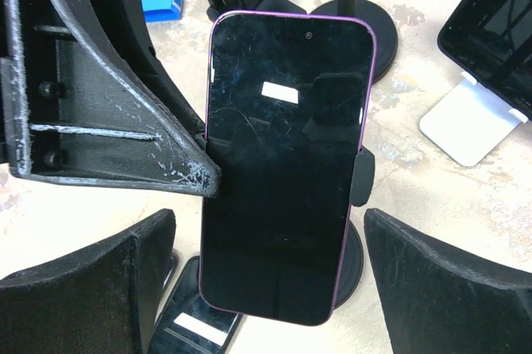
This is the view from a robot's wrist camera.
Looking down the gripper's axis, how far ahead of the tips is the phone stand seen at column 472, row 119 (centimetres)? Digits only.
15.9
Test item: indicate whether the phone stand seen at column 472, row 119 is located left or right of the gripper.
right
